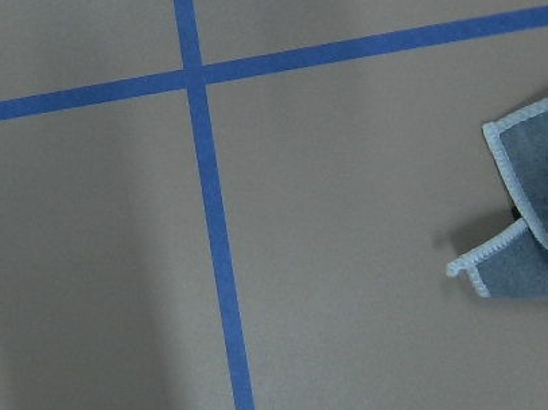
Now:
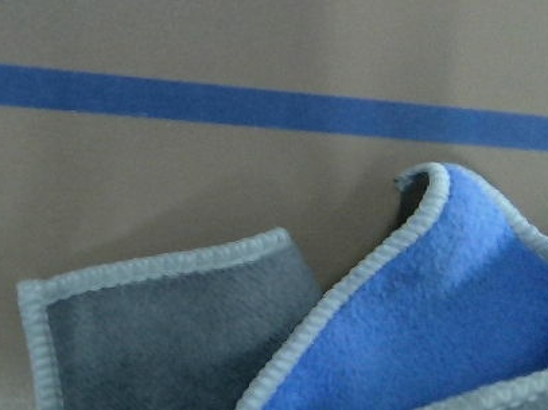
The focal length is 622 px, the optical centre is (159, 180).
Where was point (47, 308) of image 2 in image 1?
[500, 135]
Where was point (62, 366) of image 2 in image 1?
[514, 164]
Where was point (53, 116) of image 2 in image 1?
[479, 38]
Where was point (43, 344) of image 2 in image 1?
[501, 154]
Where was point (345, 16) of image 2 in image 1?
out of view
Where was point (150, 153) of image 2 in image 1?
[535, 44]
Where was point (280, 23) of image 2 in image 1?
out of view
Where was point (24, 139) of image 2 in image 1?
[468, 52]
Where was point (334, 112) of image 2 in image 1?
out of view
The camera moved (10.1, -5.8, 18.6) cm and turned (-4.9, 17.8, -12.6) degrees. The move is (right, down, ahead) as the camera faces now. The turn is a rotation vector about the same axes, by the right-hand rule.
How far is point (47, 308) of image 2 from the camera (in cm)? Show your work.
In image 1: (500, 135)
Lens distortion: small
With the camera's turn undone = (500, 135) rotated by (4.9, -17.8, 12.6) degrees = (288, 137)
Shift in x = 288 - 47 = 241 px
Pixels from centre = 288 - 159 = 129 px
Depth = (focal length * move right - pixels from centre * move ahead) / shift = (622 * 10.1 - 129 * 18.6) / 241 = (6282.2 - 2399.4) / 241 = 3882.8 / 241 = 16.1 cm
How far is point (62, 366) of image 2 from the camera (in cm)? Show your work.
In image 1: (514, 164)
Lens distortion: small
With the camera's turn undone = (514, 164) rotated by (4.9, -17.8, 12.6) degrees = (293, 165)
Shift in x = 293 - 62 = 231 px
Pixels from centre = 293 - 159 = 134 px
Depth = (focal length * move right - pixels from centre * move ahead) / shift = (622 * 10.1 - 134 * 18.6) / 231 = (6282.2 - 2492.4) / 231 = 3789.8 / 231 = 16.4 cm
